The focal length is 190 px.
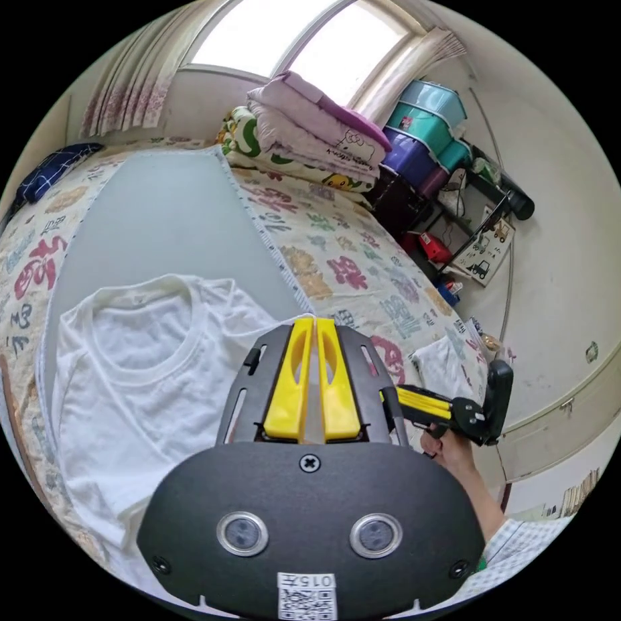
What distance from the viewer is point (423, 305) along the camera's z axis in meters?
0.853

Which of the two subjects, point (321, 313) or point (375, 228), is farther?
point (375, 228)

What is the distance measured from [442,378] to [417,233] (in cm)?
196.9

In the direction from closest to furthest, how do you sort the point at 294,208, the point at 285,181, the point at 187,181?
the point at 187,181, the point at 294,208, the point at 285,181

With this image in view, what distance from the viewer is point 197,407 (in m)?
0.234

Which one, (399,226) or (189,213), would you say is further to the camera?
(399,226)

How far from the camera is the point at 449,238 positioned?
1.923 m

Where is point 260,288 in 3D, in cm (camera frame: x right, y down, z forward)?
(-11.5, -5.1, 42.3)

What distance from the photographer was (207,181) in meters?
0.626

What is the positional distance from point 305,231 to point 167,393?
684 millimetres

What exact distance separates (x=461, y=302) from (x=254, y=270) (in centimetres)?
252.8

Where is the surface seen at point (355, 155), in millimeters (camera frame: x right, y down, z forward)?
(297, -1052, 1000)

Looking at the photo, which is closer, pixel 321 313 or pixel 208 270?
pixel 208 270

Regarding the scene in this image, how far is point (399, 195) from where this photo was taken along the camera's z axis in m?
1.574

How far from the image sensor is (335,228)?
0.864 m

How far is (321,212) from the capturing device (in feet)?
3.009

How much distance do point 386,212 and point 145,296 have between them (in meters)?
2.048

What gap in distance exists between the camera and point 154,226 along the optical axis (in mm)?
380

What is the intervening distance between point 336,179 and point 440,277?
155.2 cm

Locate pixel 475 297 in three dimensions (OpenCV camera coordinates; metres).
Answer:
(2.046, -0.183, 1.802)

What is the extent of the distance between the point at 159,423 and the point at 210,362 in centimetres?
13.1

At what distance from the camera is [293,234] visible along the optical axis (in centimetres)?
65.5

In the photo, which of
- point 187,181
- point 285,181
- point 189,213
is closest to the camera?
point 189,213
